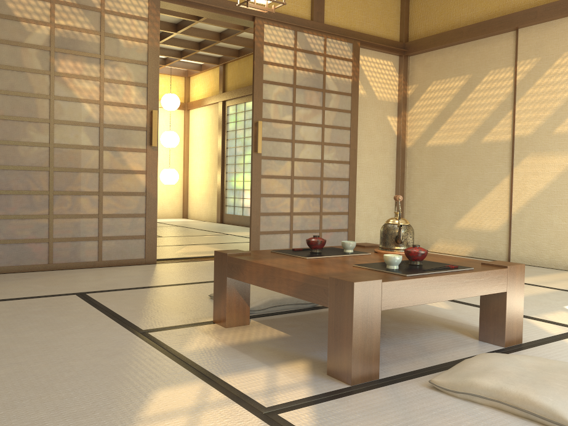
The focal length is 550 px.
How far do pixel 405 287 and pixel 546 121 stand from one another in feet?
12.3

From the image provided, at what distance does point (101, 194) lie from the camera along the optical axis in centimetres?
435

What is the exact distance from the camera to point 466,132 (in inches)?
224

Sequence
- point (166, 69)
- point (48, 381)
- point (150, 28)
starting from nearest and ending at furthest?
1. point (48, 381)
2. point (150, 28)
3. point (166, 69)

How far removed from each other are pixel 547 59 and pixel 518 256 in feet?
6.01

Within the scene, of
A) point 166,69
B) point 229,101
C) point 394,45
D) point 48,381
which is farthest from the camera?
point 166,69

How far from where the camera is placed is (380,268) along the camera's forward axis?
219 centimetres

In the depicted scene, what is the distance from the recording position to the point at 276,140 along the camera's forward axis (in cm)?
528

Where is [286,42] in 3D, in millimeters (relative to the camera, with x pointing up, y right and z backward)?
(1658, 24, -5297)

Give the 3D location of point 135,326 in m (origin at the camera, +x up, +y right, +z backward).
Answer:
(-0.53, -0.69, -2.54)

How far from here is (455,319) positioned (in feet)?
9.28

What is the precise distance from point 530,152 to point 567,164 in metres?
0.36

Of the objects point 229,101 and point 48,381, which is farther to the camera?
point 229,101

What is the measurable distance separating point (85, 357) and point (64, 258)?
7.71ft

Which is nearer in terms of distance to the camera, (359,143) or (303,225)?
(303,225)

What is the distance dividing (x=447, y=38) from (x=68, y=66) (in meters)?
3.82

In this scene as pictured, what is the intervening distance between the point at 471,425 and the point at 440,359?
61cm

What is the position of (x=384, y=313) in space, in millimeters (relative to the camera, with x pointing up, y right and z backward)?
(-538, 536, -2930)

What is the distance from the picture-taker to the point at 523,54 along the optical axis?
16.9 feet

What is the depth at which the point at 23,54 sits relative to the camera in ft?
13.0

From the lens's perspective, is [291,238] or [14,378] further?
[291,238]

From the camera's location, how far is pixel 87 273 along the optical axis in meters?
4.02

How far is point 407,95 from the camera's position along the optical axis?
6.34 meters
